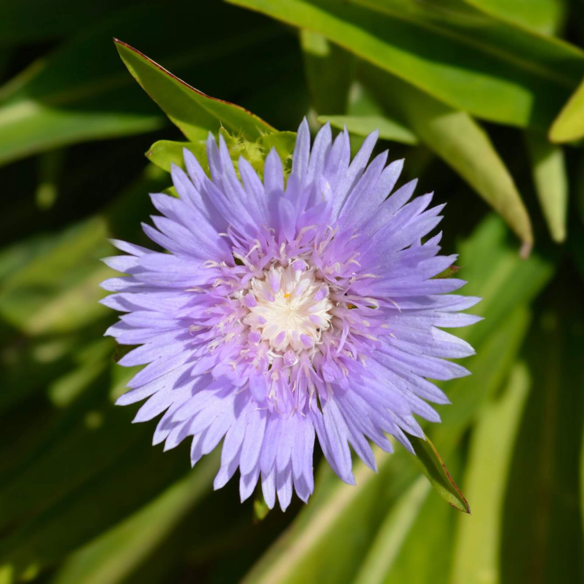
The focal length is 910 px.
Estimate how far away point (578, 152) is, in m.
0.226
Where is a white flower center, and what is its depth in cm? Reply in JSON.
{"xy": [288, 306], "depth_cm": 17.9}
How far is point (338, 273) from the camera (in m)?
0.166
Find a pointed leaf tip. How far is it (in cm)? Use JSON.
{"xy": [438, 473], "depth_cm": 15.7}
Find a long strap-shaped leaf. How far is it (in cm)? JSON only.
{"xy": [455, 146], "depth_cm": 19.1}
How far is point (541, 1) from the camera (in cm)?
20.9
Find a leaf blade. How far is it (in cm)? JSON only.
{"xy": [189, 99], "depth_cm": 15.9}
